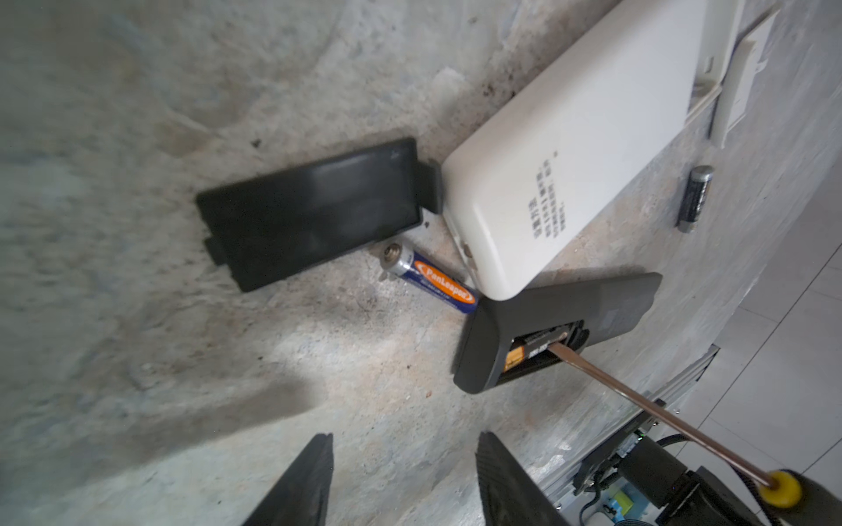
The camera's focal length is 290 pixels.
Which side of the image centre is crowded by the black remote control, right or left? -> right
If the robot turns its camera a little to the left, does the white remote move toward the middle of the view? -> no
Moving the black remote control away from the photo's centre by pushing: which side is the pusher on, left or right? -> left
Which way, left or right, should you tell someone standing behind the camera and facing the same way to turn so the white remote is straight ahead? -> right
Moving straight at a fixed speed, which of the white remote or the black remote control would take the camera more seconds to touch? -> the black remote control
